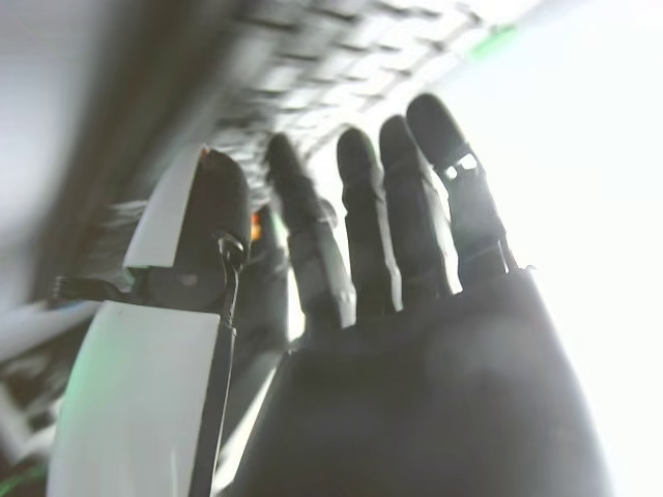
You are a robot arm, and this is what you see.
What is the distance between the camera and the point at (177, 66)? 4.1 inches
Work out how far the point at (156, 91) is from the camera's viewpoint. 4.4 inches
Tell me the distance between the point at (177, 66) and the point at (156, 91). 0.5 inches
